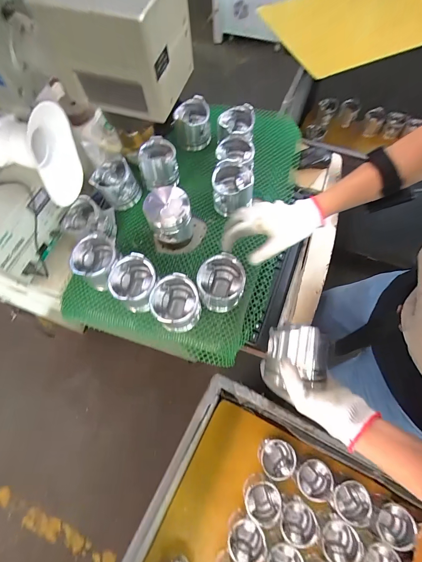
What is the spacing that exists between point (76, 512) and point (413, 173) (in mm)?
1461

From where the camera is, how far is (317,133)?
4.168 ft

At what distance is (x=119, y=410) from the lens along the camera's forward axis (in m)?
1.177

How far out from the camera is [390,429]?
0.336 m

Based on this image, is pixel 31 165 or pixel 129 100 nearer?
pixel 129 100

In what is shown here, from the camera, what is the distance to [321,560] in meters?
0.684

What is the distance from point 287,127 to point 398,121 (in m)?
0.721

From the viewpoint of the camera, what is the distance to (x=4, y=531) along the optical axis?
1.453 m

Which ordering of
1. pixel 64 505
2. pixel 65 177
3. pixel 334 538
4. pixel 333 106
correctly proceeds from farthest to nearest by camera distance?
pixel 333 106 → pixel 64 505 → pixel 334 538 → pixel 65 177

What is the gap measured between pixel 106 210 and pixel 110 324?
0.285m

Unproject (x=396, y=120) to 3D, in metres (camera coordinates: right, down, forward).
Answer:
(0.826, -0.719, 1.243)

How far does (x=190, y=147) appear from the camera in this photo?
730 mm

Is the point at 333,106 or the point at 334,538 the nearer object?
the point at 334,538

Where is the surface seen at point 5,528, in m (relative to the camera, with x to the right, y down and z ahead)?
(-1.074, 1.298, 1.459)

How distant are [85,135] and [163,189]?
36.0cm

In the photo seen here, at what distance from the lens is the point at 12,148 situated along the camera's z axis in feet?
1.749

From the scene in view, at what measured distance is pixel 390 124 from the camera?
4.085ft

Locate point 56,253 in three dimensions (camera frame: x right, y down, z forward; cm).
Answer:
(-35.6, -6.4, 64.0)

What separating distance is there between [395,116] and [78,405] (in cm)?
186.3

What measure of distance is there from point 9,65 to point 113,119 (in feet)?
0.395

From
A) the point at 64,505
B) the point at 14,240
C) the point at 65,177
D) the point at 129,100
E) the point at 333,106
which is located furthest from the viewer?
the point at 333,106

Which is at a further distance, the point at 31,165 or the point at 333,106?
the point at 333,106

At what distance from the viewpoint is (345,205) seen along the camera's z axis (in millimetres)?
435
